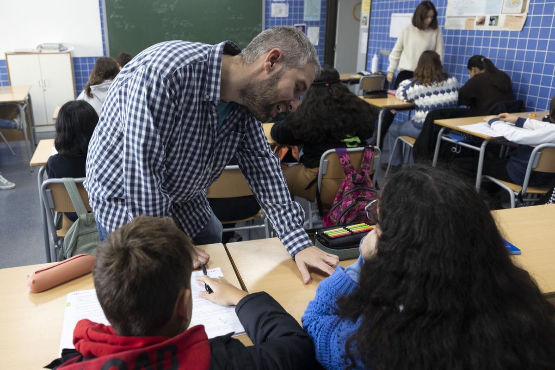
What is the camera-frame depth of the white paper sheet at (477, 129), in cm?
347.7
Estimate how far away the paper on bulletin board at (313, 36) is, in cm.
754.7
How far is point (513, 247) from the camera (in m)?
1.521
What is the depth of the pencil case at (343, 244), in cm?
150.8
